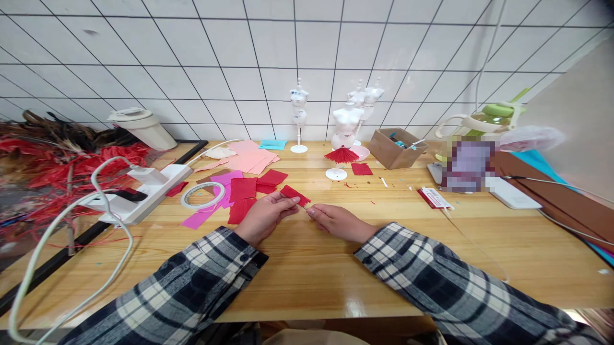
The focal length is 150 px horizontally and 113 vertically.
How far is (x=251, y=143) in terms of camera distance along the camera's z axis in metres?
0.564

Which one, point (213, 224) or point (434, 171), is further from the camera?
point (434, 171)

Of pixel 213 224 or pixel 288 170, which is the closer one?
pixel 213 224

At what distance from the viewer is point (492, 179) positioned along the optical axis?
1.187 feet

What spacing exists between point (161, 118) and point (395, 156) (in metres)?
0.769

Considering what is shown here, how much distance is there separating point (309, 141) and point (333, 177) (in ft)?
0.889

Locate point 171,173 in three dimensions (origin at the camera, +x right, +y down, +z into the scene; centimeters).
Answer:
(-36.7, -0.4, 39.1)

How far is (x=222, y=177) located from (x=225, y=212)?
0.142 metres

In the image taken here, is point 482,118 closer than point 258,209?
No

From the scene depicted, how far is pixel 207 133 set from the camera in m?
0.578

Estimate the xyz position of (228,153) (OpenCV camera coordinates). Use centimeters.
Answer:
(-27.9, -9.5, 50.0)

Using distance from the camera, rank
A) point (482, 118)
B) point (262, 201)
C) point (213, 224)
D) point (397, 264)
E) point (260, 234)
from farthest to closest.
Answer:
point (482, 118) → point (213, 224) → point (262, 201) → point (260, 234) → point (397, 264)

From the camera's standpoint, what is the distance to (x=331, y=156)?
1.177 ft

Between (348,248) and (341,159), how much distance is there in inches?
9.56

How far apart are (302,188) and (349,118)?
245 mm

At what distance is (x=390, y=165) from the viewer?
1.499ft

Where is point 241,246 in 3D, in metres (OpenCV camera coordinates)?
(-0.106, 0.143, 0.224)

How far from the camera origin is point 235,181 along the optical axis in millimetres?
396

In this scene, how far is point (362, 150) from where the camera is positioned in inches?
19.71

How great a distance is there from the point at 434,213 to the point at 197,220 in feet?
1.733

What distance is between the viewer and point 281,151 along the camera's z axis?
537 millimetres

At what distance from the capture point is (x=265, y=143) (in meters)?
0.561

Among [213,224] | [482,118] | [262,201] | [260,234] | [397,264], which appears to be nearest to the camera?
[397,264]
